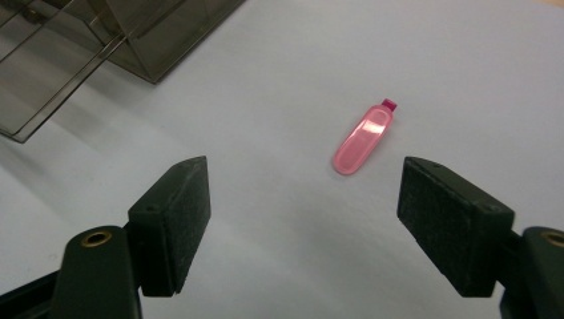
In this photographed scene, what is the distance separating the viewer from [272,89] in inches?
7.43

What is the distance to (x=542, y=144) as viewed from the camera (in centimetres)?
16.4

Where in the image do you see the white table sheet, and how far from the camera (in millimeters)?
(280, 254), 141 millimeters

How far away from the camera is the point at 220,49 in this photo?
207mm

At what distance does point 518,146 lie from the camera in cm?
16.4

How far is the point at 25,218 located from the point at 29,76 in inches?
4.24

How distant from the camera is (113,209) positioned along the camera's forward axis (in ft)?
0.506

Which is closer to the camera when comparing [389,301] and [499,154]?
[389,301]

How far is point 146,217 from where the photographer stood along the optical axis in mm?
64

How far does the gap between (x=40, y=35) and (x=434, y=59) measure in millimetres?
291

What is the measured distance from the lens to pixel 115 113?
0.184 metres

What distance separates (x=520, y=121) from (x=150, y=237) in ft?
0.680

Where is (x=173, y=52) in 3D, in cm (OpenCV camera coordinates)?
(-7.2, -7.1, 19.2)

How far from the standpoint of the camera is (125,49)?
171 millimetres

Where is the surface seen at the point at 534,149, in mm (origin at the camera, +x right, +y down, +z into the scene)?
(144, -5, 163)

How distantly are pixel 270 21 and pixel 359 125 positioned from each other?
0.113m

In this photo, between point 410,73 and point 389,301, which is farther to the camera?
point 410,73

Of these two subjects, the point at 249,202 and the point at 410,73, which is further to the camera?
the point at 410,73
